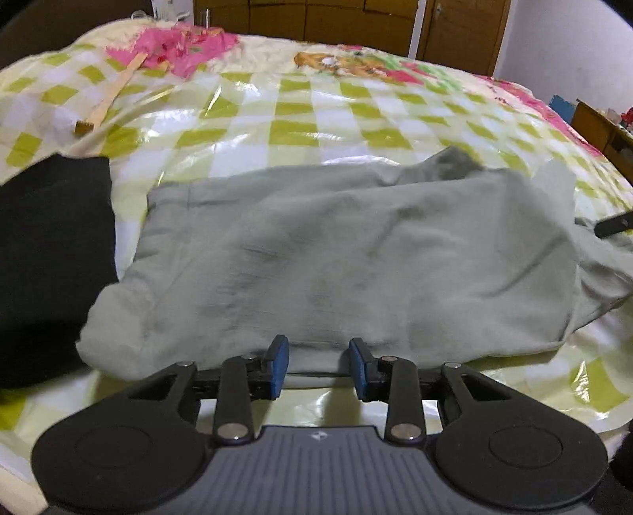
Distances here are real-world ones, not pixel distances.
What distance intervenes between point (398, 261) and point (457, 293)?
4.5 centimetres

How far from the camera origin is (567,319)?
0.17 m

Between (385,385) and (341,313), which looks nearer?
(385,385)

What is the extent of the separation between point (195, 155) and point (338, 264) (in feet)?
0.69

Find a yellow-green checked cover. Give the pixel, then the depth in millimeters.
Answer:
[300, 118], 352 millimeters

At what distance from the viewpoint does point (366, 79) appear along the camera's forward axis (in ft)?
1.74

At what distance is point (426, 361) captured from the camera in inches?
5.99

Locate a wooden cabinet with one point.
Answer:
(601, 126)

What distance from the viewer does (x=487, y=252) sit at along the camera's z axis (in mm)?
211

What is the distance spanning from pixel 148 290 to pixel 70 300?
5.3 cm

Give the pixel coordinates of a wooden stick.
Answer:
[110,94]

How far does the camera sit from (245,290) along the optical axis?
0.537ft

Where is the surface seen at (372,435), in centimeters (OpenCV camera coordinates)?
(1.2, 3.7, 6.0)

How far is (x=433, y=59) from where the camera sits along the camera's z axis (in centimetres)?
224.4

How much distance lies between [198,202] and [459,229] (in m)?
0.21

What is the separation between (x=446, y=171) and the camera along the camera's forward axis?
260mm

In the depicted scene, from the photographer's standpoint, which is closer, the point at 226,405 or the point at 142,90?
the point at 226,405

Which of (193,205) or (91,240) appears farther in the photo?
(193,205)

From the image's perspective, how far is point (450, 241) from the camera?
0.691 ft

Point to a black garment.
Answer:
[52,258]

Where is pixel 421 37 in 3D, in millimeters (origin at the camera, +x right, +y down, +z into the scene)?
(1015, -2323, 2087)
